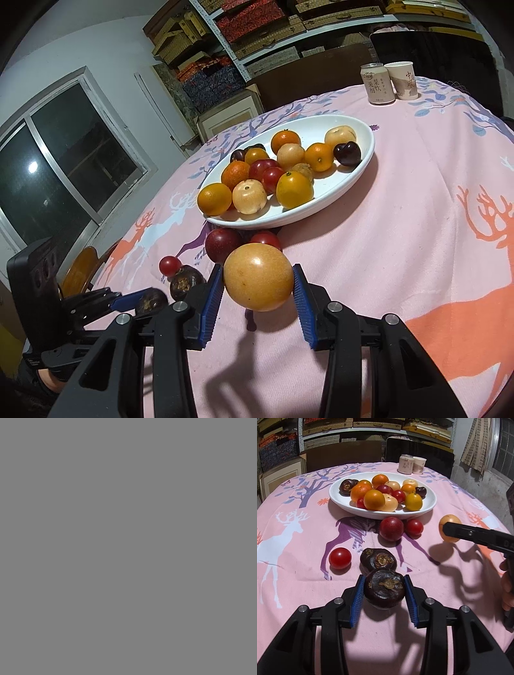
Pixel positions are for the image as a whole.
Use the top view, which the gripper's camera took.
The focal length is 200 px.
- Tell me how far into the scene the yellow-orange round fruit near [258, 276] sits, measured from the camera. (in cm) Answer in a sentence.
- The distance from the camera to the yellow-orange round fruit near [258, 276] is 10.3 cm.
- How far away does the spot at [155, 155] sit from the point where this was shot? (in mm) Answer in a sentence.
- Relative to the camera, the spot at [155, 155] sits at a depth of 1329 mm.
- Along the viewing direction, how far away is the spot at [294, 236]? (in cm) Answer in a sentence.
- The estimated depth of the spot at [294, 236] from the camera is 18.9 cm.
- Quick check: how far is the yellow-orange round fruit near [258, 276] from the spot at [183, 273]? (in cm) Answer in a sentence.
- As the crow flies, the yellow-orange round fruit near [258, 276] to the spot at [183, 273] is 11.4 cm.
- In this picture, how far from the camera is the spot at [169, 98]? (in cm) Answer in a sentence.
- The camera sees the spot at [169, 98] at a depth of 134.7 cm.
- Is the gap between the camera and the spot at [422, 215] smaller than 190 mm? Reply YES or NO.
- YES
